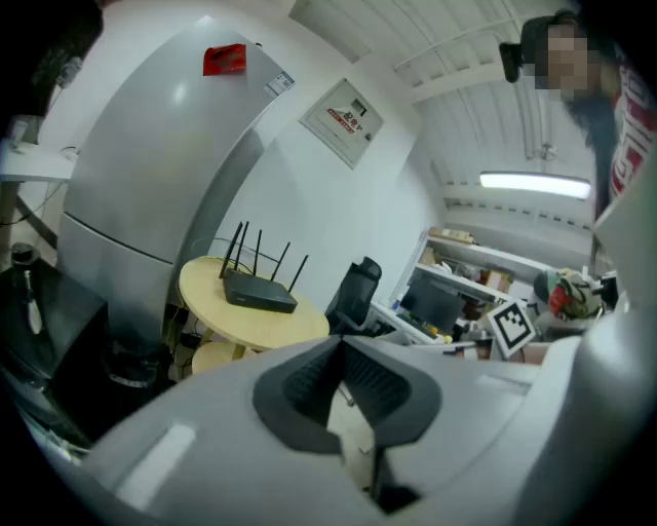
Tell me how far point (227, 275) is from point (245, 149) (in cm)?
81.2

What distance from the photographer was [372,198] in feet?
3.446

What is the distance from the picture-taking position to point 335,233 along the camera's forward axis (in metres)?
0.984

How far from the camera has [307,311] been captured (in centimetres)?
60.1

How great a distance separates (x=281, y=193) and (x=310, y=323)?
0.660m

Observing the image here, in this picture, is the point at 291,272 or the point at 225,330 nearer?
the point at 225,330

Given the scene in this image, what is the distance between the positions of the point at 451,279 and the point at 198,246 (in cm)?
229.9

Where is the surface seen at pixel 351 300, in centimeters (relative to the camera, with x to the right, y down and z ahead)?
(16.4, 33.3, 123.1)

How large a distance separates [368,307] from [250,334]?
1.193 meters

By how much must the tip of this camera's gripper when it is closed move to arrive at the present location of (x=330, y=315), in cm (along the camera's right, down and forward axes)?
(-1.9, 37.2, 101.9)

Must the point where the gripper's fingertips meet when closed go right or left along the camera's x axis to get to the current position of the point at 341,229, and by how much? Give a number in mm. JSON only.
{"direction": "right", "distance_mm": 56}

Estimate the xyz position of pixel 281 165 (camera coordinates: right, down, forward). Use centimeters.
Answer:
(-26.5, -50.0, 73.0)

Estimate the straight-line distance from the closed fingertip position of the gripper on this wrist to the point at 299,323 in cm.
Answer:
41.4

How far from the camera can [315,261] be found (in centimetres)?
96.9

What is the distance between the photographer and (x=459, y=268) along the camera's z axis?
1.627 m

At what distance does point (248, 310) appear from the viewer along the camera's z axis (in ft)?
1.279

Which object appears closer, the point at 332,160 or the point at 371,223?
the point at 332,160

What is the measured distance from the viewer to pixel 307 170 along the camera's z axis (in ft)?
2.617

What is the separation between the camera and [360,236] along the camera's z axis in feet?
3.560

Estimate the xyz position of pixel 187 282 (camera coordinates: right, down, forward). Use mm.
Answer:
(-395, 61, 332)

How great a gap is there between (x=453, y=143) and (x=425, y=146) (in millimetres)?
357

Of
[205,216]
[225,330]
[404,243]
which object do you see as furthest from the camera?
[404,243]

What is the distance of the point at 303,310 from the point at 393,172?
3.919ft

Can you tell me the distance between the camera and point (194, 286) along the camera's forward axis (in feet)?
1.107

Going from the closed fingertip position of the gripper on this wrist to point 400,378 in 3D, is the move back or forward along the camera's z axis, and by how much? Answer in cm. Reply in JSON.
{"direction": "back", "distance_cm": 5.7}

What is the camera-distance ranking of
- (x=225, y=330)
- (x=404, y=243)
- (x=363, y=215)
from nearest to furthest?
(x=225, y=330)
(x=363, y=215)
(x=404, y=243)

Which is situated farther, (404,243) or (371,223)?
(404,243)
